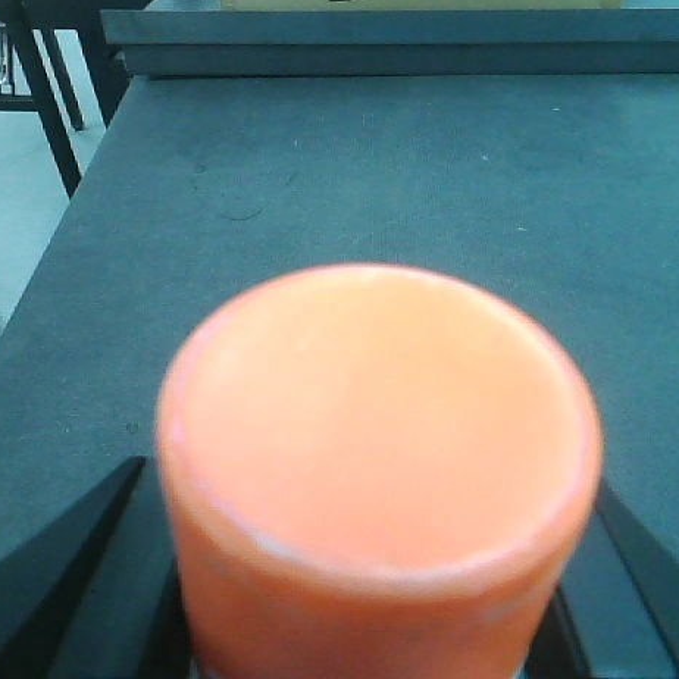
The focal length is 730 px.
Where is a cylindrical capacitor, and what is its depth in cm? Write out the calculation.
Position in the image: (376, 416)
Endpoints: (160, 471), (600, 471)
Size in pixels = 600 - 160 = 440 px
Physical size ~ 4.6 cm
Distance from the camera = focal length * physical size / size in pixels = 730 * 4.6 / 440 = 7.6 cm
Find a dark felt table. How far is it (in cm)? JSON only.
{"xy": [479, 194], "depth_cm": 67.4}
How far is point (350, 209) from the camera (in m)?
0.665
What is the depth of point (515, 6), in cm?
79.6
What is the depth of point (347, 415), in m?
0.080
